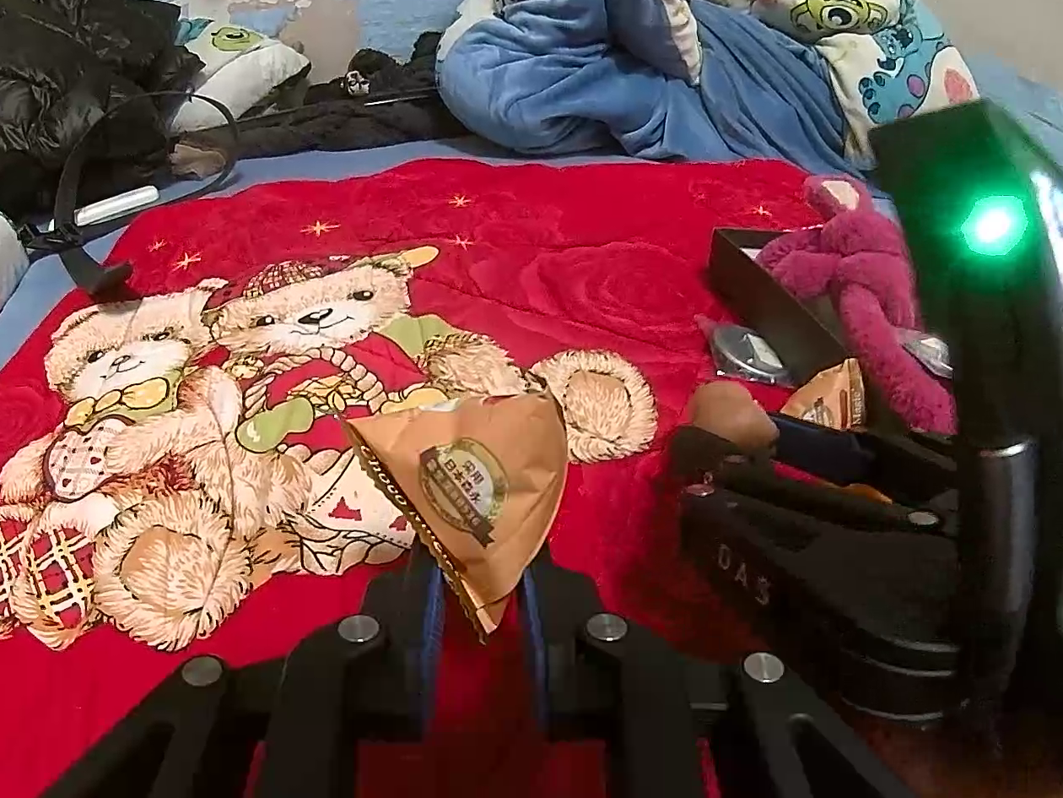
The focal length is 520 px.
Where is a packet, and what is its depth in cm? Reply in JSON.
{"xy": [473, 470], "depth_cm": 9.7}
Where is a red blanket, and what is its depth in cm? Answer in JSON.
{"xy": [534, 261], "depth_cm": 37.5}
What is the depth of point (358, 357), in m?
0.27
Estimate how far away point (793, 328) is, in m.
0.26
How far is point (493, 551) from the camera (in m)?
0.10
